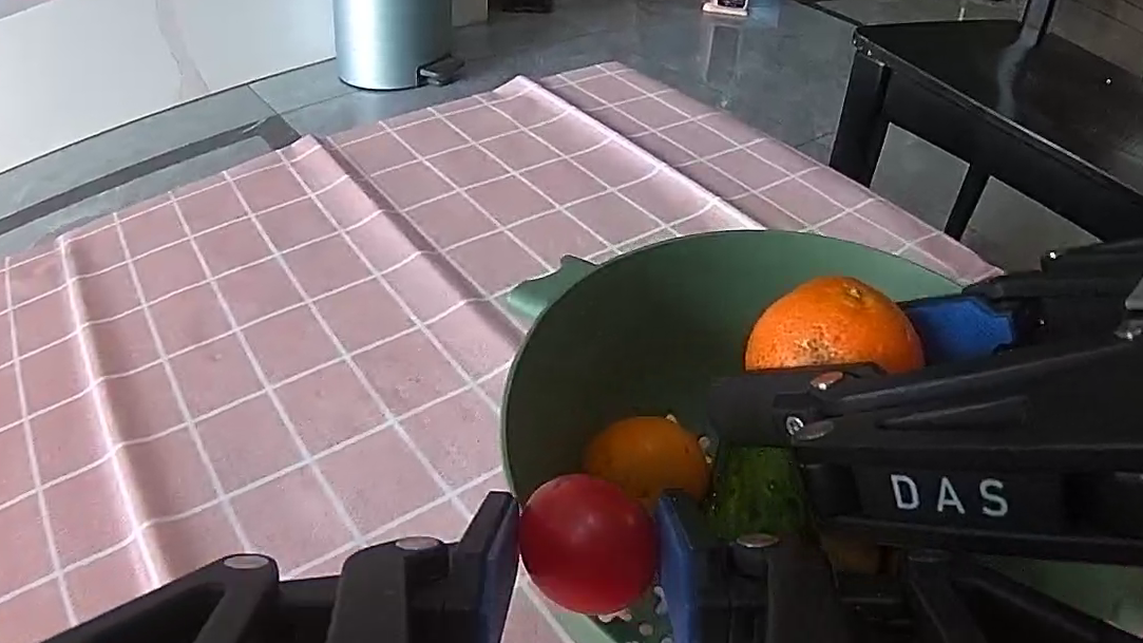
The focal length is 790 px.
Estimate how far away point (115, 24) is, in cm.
124.9
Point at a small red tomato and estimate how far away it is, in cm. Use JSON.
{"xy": [587, 539], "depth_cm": 13.3}
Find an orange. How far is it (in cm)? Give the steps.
Pixel: (833, 319)
Edge pixels: (756, 322), (911, 325)
Size in pixels = √((911 - 756)² + (325 - 322)²) = 155 px
True size ≈ 3.8 cm
Distance from the camera = focal length · true size / size in pixels = 790 · 3.8 / 155 = 19.4 cm
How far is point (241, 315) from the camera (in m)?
0.359
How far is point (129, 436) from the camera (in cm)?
29.4
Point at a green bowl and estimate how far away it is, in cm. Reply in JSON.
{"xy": [633, 334], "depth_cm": 28.6}
